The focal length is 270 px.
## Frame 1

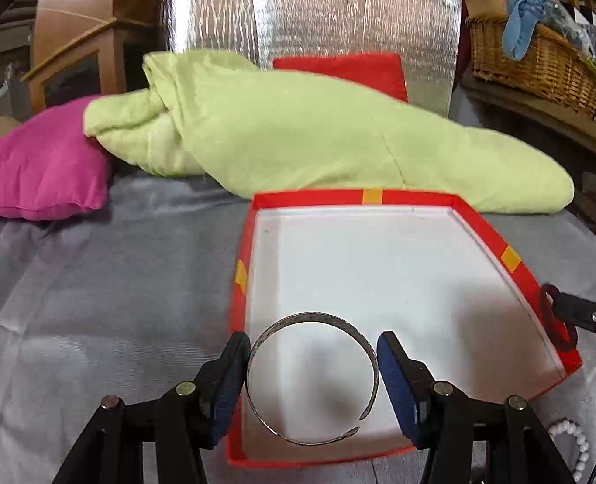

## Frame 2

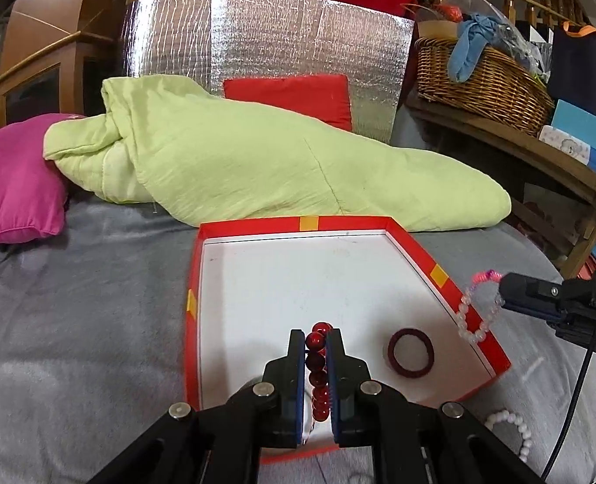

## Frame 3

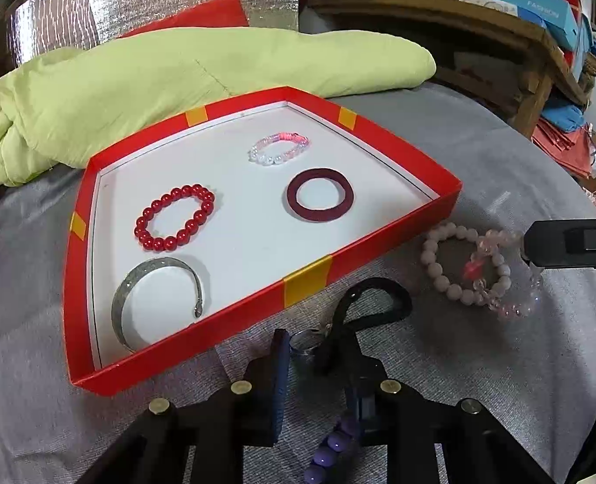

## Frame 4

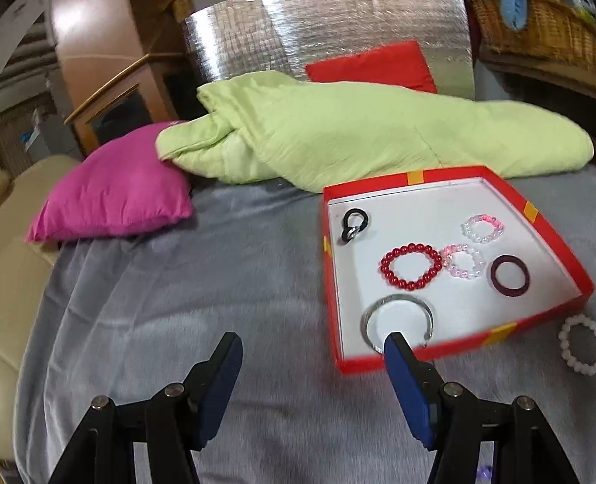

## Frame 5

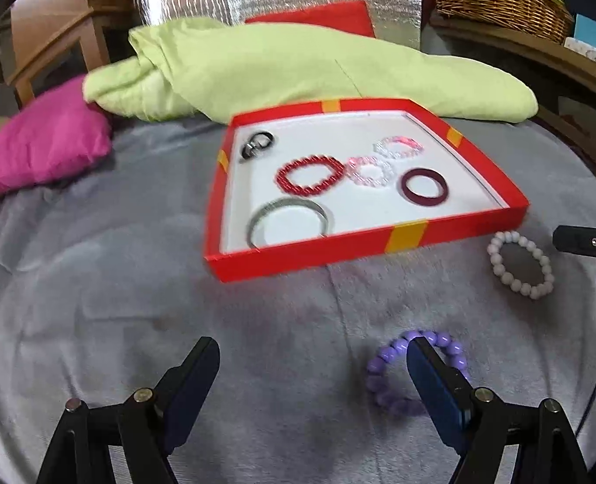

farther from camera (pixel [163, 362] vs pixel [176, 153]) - pixel [176, 153]
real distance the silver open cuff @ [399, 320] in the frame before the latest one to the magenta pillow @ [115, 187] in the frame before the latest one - 51.3 centimetres
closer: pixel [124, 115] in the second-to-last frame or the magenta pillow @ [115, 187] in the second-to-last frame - the magenta pillow @ [115, 187] in the second-to-last frame
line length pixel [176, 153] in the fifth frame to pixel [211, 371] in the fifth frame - 35.7 centimetres
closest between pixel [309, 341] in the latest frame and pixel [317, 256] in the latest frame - pixel [309, 341] in the latest frame
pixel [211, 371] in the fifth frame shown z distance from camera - 9.9 centimetres
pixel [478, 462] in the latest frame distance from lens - 3.5 centimetres
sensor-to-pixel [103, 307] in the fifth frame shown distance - 17.7 centimetres
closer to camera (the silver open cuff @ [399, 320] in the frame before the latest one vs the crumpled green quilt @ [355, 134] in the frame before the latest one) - the silver open cuff
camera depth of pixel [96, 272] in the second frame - 27.1 centimetres
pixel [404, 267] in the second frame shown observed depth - 31.7 centimetres
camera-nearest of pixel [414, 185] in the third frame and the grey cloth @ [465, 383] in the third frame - the grey cloth @ [465, 383] in the third frame
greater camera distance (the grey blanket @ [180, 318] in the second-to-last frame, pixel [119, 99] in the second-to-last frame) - pixel [119, 99] in the second-to-last frame
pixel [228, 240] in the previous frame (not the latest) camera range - 41.4 centimetres
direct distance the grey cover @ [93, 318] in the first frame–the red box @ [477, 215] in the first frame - 43.3 centimetres
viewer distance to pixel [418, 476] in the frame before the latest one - 11.3 centimetres
